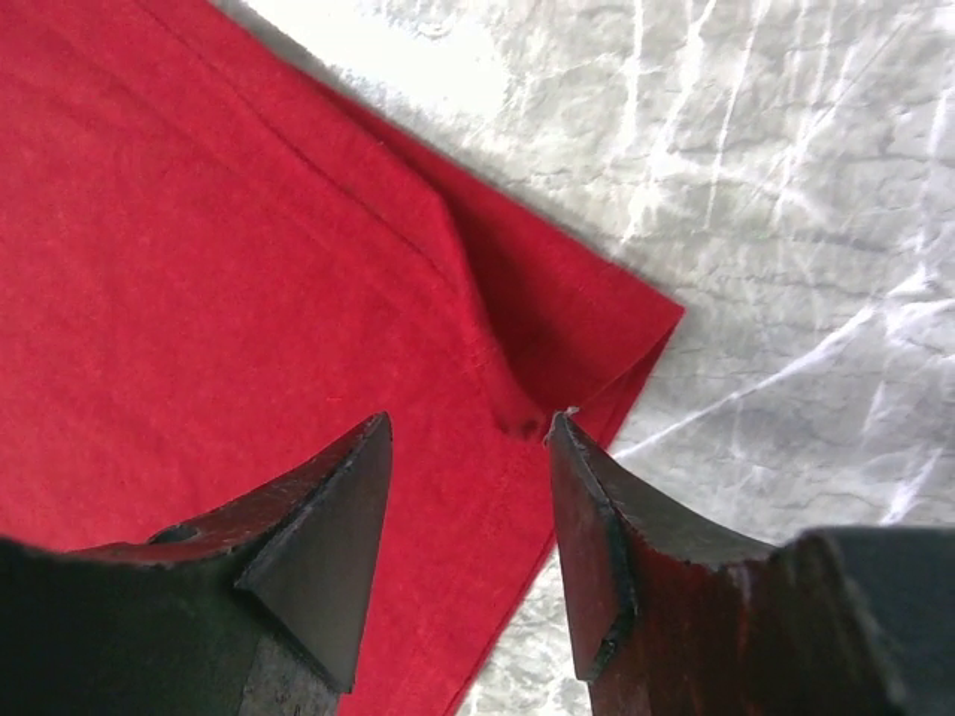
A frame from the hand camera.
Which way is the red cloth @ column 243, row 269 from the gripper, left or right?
left
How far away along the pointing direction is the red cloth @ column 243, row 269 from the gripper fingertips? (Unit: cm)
7.8
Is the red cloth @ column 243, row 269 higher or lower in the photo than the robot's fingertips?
higher
